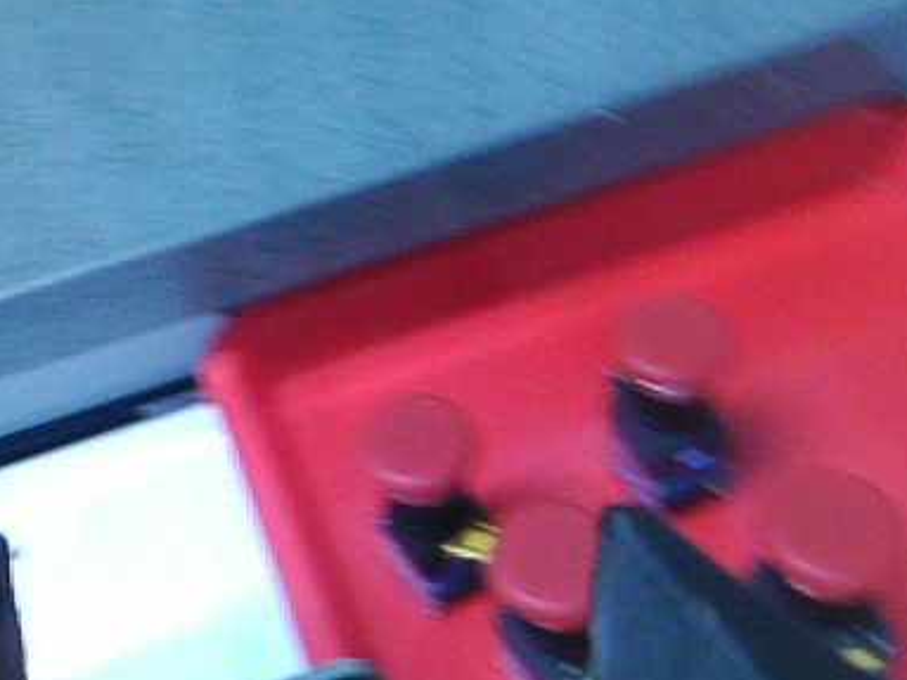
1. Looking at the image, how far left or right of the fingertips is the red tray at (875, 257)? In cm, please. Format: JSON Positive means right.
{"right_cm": 23.2}
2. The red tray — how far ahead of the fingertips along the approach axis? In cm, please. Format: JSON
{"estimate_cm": 35.8}
